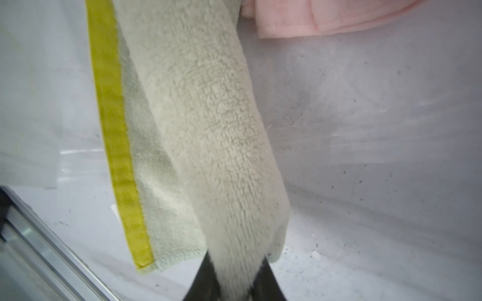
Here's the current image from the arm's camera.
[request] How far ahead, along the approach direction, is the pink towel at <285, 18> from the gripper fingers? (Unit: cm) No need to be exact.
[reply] 8
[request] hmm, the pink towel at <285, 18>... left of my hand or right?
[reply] right
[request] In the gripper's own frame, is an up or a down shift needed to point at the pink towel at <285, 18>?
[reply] up
